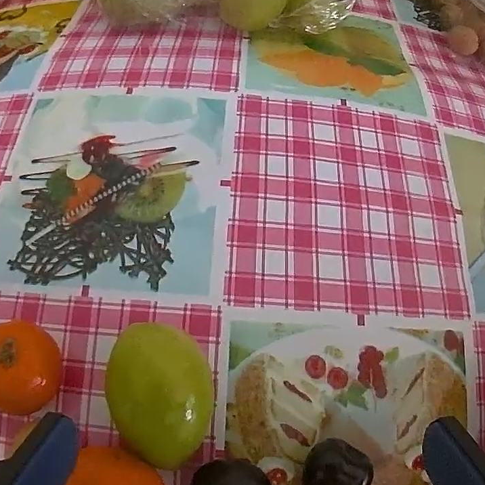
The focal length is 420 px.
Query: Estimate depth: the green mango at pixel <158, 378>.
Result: Approximately 5.3 in
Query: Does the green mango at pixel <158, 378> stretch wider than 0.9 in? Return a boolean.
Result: True
